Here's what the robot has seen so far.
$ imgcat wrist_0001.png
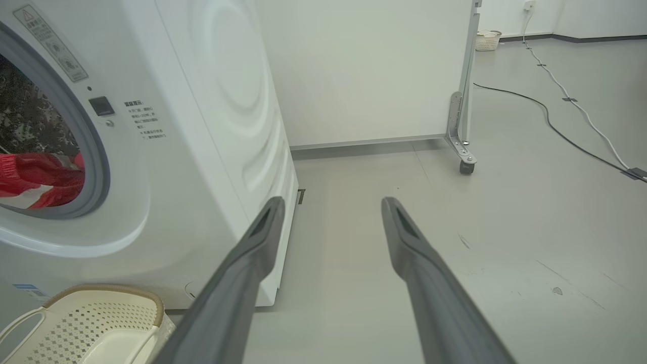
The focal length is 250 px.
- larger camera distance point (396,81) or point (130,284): point (396,81)
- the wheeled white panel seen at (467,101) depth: 82.4 centimetres
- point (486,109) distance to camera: 120.8 centimetres
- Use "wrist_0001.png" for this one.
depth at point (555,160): 82.4 centimetres
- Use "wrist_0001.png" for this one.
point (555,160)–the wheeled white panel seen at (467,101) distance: 37.3 centimetres
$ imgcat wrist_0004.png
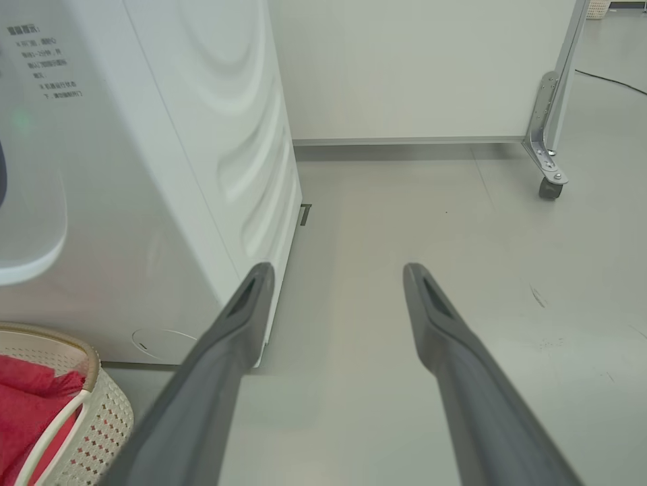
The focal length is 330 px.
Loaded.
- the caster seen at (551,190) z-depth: 73.1 centimetres
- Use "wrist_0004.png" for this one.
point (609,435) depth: 39.1 centimetres
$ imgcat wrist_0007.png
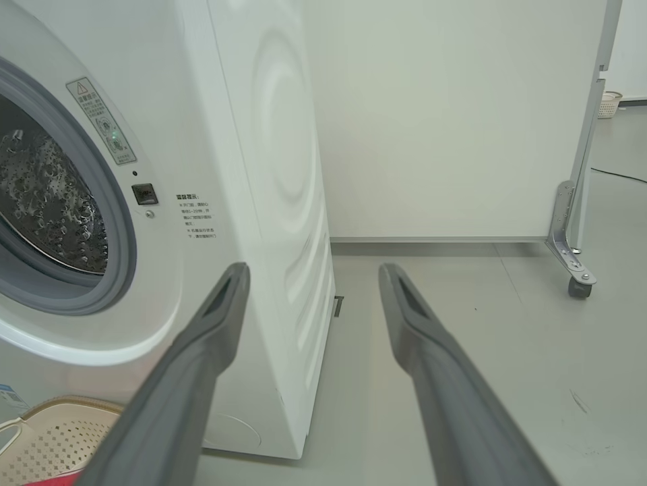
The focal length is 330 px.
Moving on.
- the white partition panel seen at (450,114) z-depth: 76.8 centimetres
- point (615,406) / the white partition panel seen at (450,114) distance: 63.1 centimetres
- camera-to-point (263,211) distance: 36.5 centimetres
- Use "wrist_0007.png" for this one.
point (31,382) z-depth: 47.3 centimetres
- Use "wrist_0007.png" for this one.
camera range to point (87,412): 46.2 centimetres
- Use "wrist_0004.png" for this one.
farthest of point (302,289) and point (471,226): point (471,226)
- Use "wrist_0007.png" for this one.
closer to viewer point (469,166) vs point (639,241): point (469,166)
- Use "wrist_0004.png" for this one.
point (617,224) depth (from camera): 68.1 centimetres
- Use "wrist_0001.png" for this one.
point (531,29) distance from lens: 232.7 centimetres
